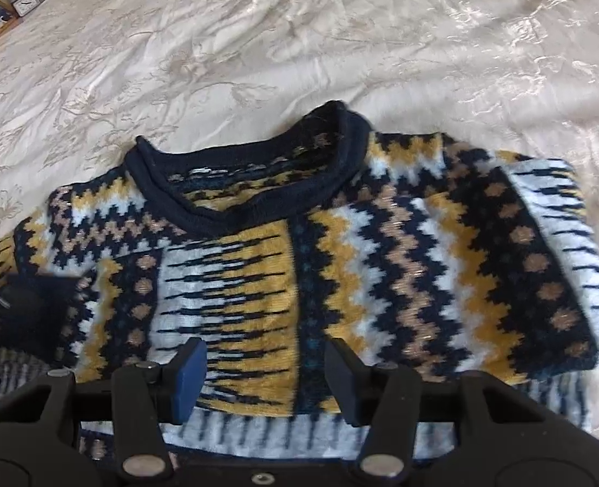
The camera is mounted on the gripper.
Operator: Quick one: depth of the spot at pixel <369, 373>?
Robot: 9.7 cm.
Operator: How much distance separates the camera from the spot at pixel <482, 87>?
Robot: 28.7 cm.
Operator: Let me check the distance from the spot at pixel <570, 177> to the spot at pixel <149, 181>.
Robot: 30.9 cm.
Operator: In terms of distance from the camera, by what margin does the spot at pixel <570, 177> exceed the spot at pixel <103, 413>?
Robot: 12.9 cm.
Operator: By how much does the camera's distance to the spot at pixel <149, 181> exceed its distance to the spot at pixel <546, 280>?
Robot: 13.3 cm.
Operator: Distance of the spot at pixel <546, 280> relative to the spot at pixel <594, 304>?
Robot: 3.0 cm.
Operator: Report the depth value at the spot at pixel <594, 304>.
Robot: 15.5 cm.
